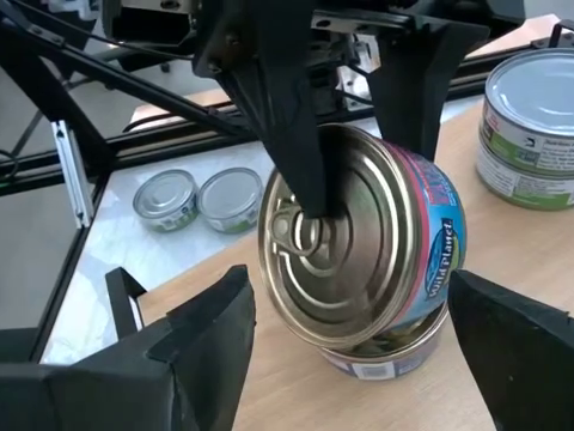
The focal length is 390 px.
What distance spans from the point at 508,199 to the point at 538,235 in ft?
0.098

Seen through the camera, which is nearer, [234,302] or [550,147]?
[234,302]

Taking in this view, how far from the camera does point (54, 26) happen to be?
53.1 cm

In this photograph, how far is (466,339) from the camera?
9.0 cm

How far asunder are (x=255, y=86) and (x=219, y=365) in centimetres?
10.1

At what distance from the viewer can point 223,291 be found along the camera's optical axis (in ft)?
0.289

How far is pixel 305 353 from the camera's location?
223mm

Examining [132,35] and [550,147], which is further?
[550,147]

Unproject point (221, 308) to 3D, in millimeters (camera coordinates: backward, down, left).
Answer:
(-79, 19, 13)

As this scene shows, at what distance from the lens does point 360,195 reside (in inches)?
5.56

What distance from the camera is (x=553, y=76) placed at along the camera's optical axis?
0.214 m

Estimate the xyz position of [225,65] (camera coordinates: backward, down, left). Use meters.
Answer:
(-0.147, -0.056, 0.023)

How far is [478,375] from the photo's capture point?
85 millimetres

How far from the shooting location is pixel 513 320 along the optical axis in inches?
2.83

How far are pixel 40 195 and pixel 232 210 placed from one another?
0.444m

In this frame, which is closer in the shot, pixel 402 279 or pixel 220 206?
pixel 402 279

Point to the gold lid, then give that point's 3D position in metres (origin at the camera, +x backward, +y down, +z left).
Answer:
[344,263], at (-0.145, 0.018, -0.022)

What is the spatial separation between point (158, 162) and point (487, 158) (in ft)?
1.732
